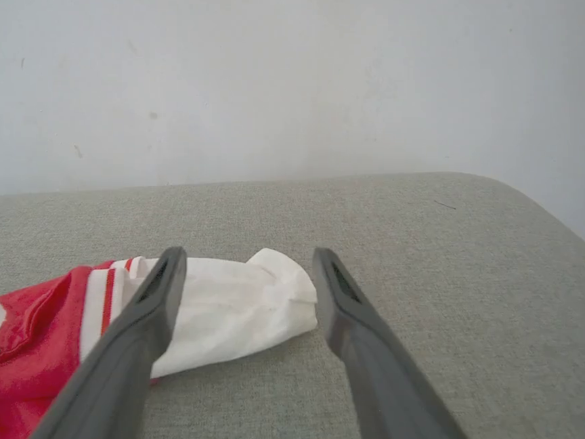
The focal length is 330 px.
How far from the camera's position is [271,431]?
0.161 m

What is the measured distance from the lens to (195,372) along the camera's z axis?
0.180 metres

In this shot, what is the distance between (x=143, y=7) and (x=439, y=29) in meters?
0.352

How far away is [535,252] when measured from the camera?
0.970ft

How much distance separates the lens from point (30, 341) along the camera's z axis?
0.484 ft

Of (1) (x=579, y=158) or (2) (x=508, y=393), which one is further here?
(1) (x=579, y=158)

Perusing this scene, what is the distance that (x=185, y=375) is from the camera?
0.178 m

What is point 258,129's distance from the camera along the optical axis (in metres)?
0.465

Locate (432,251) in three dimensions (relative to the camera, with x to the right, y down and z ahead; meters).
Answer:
(0.111, 0.026, 0.283)

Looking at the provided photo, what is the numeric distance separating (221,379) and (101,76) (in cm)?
40.1

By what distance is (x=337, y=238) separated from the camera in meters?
0.289

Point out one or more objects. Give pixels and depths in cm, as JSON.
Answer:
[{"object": "pale wall", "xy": [252, 72], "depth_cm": 41.7}]

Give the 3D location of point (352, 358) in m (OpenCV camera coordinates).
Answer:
(0.013, 0.031, 0.076)

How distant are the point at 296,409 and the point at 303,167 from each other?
382 millimetres

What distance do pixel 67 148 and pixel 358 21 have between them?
1.400ft

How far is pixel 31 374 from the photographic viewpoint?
0.454 ft

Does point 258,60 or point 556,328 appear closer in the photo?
point 556,328

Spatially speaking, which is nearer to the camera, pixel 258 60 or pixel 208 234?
pixel 208 234
